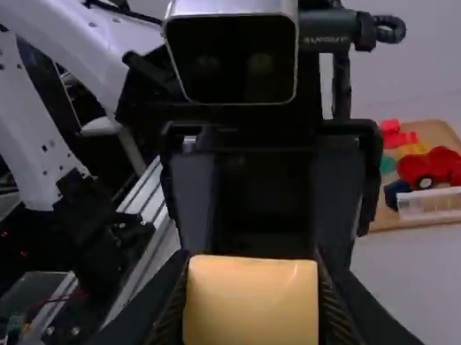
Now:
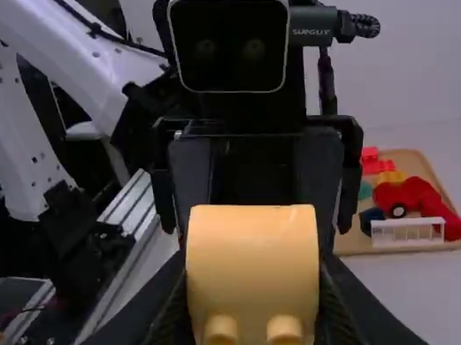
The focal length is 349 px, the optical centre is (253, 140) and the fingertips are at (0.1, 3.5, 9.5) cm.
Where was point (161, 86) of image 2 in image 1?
[163, 56]
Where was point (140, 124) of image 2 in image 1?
[142, 95]
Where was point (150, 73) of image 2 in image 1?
[152, 42]
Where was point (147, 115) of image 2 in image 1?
[149, 83]
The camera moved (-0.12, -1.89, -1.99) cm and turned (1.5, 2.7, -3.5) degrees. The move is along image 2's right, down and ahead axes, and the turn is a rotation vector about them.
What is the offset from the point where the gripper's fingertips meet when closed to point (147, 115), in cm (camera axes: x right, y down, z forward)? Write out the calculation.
Same point in image 1: (149, 83)
Lens distortion: small
Without the rotation = (149, 83) rotated by (-1.5, -2.7, 3.5) degrees = (135, 85)
Disparity in y = 85 - 115 = -30 px
Pixels from centre = 85 - 140 = -55 px
Depth = (focal length * move down - pixels from centre * move ahead) / disparity = (349 * (-1.89) - (-55) * (-1.99)) / (-30) = (-659.61 - 109.45) / (-30) = -769.06 / (-30) = 25.6 cm
Right of the camera = (x - centre x) * depth / focal length = (147 - 253) * 25.6 / 349 = -7.8 cm
Down from the camera = (y - centre y) * depth / focal length = (115 - 140) * 25.6 / 349 = -1.8 cm
From the fingertips = (right, down, depth) - fingertips = (-7.8, -1.8, 25.6) - (0.1, 3.5, 9.5) = (-7.9, -5.3, 16.1) cm
Would the fingertips close on that exact spot? no
